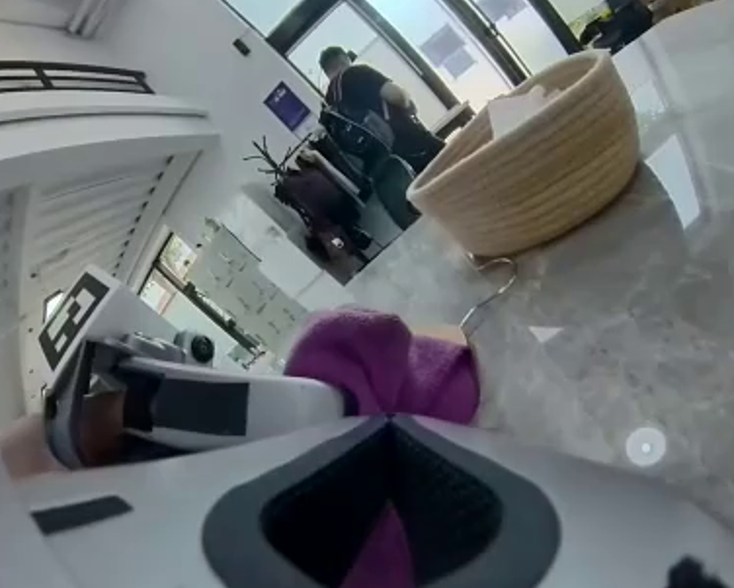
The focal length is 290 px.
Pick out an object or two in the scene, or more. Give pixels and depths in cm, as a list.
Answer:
- cloth (381, 370): 13.2 cm

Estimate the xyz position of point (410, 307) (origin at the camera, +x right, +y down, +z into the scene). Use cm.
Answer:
(4.8, 1.5, 32.3)

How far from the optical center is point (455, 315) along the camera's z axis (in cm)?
24.3

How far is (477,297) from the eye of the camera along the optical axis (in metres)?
0.237

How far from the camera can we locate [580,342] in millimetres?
134

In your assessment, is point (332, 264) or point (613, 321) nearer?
point (613, 321)

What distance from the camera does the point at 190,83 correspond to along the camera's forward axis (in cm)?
257.8

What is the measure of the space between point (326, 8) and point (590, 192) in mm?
3744

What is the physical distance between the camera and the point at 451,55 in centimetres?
249.5

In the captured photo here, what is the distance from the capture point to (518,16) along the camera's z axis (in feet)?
7.044

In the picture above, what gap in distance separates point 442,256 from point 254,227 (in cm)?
285.6

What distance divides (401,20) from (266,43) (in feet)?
4.758

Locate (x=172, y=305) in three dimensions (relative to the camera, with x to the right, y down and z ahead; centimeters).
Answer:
(-302.4, 21.9, 421.2)

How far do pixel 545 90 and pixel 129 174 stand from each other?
3.688 m

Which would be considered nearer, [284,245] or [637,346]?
[637,346]

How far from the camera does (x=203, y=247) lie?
304.6 cm

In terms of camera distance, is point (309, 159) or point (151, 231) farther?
point (151, 231)

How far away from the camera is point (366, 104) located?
140.1 cm
